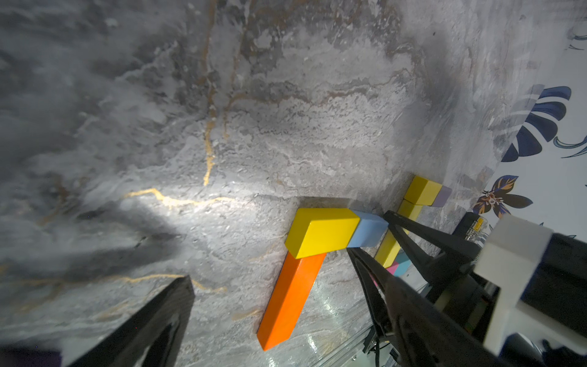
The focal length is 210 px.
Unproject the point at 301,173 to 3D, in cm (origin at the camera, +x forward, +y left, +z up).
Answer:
(13.2, -0.8, 0.0)

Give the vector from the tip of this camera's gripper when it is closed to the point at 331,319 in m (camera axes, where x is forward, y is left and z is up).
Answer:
(0.174, -0.055, -0.128)

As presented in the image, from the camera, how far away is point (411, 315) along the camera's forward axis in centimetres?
7.8

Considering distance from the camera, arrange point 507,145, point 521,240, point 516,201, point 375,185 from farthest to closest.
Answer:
point 516,201 > point 507,145 > point 375,185 > point 521,240

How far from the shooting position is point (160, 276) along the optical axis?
10.4cm

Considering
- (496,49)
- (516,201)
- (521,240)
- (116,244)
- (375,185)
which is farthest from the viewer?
(516,201)

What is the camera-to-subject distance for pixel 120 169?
0.077 m

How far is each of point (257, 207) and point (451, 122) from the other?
10.04 inches

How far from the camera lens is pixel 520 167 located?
56.5cm

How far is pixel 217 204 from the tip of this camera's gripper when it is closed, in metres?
0.053

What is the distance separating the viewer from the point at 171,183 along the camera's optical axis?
8.9 cm

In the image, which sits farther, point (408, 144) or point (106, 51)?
point (408, 144)

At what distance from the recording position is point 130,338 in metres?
0.062

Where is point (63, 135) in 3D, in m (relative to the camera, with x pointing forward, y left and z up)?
(0.065, 0.072, 0.012)

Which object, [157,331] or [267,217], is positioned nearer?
[157,331]

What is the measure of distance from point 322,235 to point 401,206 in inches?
6.03

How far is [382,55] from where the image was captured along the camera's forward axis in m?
0.133

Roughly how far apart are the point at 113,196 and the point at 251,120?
2.46 inches

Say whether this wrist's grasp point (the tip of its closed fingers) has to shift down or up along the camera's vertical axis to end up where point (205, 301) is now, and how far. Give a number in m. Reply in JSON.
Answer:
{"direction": "down", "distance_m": 0.024}

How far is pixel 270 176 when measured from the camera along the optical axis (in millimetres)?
118

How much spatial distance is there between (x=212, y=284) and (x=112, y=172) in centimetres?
8.3

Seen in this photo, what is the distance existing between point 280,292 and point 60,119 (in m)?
0.157

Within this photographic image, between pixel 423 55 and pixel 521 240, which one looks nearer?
pixel 521 240

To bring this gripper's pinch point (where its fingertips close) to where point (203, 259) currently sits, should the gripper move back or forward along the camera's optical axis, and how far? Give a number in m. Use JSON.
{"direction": "forward", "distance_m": 0.019}

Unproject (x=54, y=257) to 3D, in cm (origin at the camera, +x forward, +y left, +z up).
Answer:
(7.6, 8.7, -2.9)

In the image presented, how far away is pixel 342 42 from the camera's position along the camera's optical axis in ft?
0.365

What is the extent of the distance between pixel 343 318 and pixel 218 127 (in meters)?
0.317
